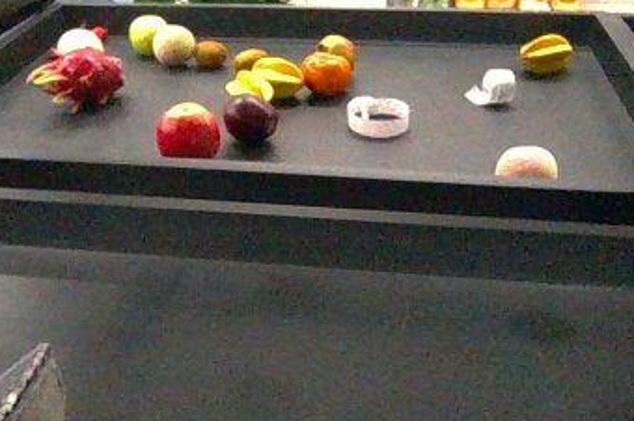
The red fruit at (x=82, y=77) is approximately 0.09 metres in width.
Based on the photo, the length of the red fruit at (x=82, y=77) is estimated at 0.14 metres.
The red fruit at (x=82, y=77) sits 1.25 metres from the camera.
